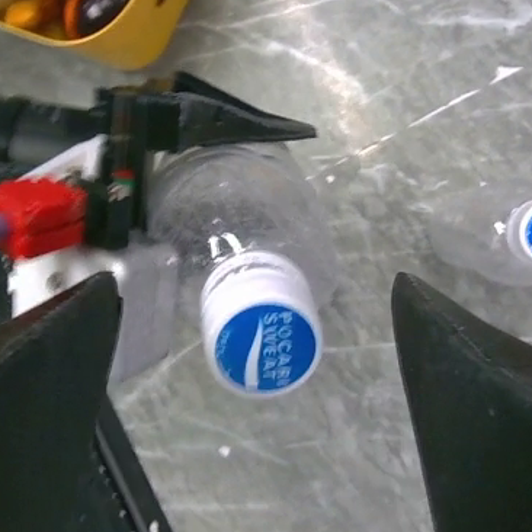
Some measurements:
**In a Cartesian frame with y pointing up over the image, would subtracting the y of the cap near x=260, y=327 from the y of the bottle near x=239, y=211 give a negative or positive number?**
positive

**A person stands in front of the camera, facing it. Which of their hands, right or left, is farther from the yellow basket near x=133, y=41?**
left

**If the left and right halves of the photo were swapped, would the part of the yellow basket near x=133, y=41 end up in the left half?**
no

